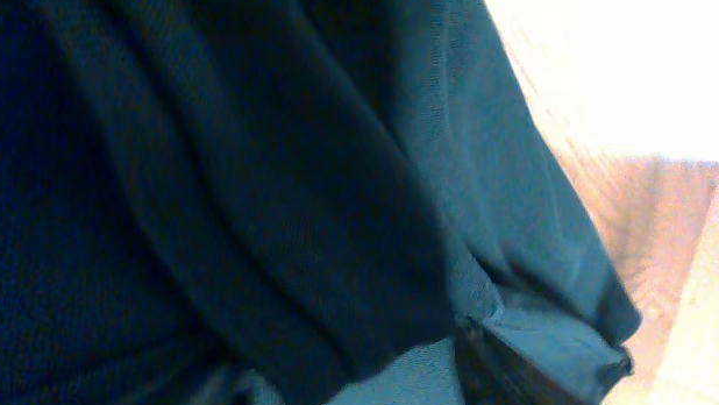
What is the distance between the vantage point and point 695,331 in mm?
691

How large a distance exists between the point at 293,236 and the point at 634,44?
32.5 cm

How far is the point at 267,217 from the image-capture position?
0.332ft

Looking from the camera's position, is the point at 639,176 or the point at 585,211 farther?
the point at 639,176

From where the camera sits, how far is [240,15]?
0.094m

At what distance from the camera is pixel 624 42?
279 mm

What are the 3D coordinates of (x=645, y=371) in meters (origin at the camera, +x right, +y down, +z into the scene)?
(0.473, 0.281, 0.619)

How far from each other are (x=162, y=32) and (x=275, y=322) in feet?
0.252

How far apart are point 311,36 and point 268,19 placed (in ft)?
0.040

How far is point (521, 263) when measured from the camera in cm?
22.9

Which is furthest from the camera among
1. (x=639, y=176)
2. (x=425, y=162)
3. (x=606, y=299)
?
(x=639, y=176)

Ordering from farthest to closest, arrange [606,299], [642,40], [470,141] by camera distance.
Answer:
[606,299], [642,40], [470,141]

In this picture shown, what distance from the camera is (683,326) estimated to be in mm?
696

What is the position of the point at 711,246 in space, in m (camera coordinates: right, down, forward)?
(0.653, 0.081, 0.695)

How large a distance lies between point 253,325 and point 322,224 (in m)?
0.034

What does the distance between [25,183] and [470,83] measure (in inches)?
5.80

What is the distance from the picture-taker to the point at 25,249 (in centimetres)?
7.7

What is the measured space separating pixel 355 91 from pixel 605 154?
274 millimetres

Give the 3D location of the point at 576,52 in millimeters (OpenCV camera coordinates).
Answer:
(133, -92, 231)

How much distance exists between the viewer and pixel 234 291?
0.099m

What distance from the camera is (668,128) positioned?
411 millimetres

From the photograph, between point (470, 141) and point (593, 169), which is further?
point (593, 169)

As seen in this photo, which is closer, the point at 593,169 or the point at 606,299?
the point at 593,169
